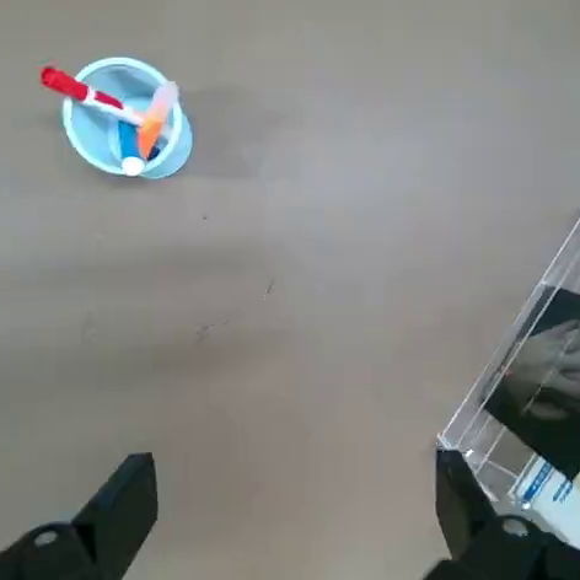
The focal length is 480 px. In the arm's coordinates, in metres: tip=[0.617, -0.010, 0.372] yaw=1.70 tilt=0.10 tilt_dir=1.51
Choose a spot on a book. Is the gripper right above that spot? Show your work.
Book: pixel (569, 364)
Spot straight below the gripper: (285, 293)
Gap right in the image ≈ 0.281 m
Gap up in the image ≈ -0.068 m
Image right, in the arm's axes = (cos(yaw), sin(yaw)) = (cos(1.70), sin(1.70)) = (-0.129, 0.992)
Image up, in the arm's axes = (-sin(yaw), cos(yaw)) = (-0.992, -0.129)
Move = gap right × image right + gap up × image up = 0.281 × (-0.129, 0.992) + (-0.068) × (-0.992, -0.129) = (0.031, 0.288) m
New position = tip + move = (0.617, -0.010) + (0.031, 0.288) = (0.648, 0.278) m
Length of the move = √(0.031² + 0.288²) = 0.290 m
Lined up (within 0.02 m)? 0.290 ≥ 0.02, so no
